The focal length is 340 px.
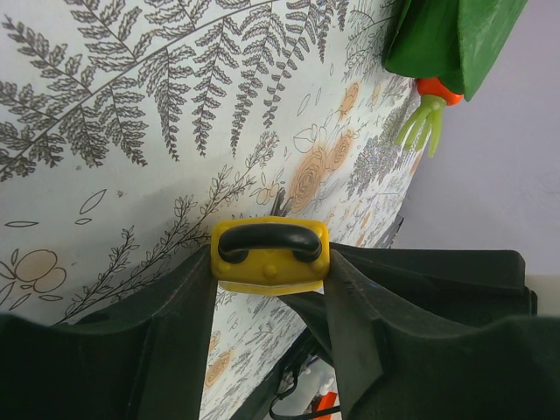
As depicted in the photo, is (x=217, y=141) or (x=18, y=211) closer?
(x=18, y=211)

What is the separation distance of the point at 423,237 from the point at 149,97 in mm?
623

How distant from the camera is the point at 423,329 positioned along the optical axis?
0.210ft

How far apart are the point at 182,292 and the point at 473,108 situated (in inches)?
21.04

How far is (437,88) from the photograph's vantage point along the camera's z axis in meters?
0.30

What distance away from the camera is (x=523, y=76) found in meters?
0.44

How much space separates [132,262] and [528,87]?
1.757 ft

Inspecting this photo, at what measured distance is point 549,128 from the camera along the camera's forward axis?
45.1 centimetres

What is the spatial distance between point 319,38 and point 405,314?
0.416 feet

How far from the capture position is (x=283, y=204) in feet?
0.66

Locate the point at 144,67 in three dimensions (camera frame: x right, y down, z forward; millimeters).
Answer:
(-34, -39, 91)

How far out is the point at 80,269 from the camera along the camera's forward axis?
4.06 inches

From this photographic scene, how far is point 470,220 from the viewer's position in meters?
0.56

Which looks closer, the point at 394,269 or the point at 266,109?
the point at 266,109

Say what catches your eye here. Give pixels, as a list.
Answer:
- yellow padlock [269, 254]

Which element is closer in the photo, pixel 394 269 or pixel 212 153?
pixel 212 153

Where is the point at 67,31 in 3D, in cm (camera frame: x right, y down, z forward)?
(-4.4, -3.9, 7.3)

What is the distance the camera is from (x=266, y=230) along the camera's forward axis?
0.353ft
